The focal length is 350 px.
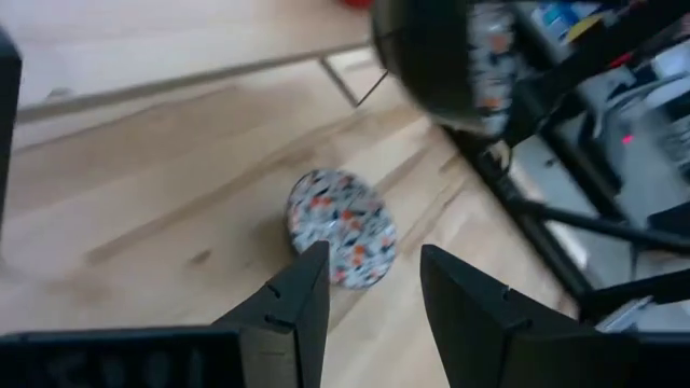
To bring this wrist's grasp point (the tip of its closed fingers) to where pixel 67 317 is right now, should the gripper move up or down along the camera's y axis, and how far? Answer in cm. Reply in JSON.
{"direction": "down", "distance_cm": 6.2}

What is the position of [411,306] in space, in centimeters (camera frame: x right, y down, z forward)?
(7.4, 12.8, 41.0)

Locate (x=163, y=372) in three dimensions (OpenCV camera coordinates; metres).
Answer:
(-0.019, 0.018, 0.036)

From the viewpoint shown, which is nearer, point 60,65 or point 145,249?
point 60,65

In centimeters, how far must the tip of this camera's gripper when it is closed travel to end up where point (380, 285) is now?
30.1

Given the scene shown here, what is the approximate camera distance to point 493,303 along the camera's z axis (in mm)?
68

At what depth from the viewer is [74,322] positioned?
9.28 inches

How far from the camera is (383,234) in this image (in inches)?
14.45

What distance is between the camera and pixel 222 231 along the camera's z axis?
1.058 ft

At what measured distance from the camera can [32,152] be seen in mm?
263

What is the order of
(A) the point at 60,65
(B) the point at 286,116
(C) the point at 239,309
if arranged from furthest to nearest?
1. (B) the point at 286,116
2. (A) the point at 60,65
3. (C) the point at 239,309

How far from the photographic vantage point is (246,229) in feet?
1.104

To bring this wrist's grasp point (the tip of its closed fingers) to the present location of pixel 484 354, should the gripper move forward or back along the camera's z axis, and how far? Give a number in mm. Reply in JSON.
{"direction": "back", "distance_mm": 42}

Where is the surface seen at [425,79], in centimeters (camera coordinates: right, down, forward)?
(3.5, -5.3, 15.7)

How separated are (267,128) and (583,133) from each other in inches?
33.64

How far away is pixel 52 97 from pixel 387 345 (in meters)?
0.342

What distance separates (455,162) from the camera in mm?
611

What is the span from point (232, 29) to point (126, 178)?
6.27 inches

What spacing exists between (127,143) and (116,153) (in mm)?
14

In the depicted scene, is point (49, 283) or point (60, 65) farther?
point (49, 283)

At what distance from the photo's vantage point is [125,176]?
29.4cm

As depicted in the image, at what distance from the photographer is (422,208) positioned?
502mm

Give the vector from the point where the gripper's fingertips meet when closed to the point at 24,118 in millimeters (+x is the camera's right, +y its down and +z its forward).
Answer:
(-145, -52, 34)

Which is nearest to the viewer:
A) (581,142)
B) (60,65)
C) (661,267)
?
(60,65)

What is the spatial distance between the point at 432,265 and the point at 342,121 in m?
0.414

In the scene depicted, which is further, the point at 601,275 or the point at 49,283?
the point at 601,275

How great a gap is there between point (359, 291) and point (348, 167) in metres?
0.160
